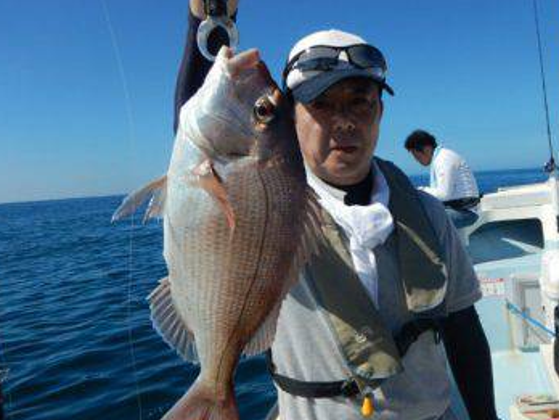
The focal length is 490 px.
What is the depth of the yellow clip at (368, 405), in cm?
150.6
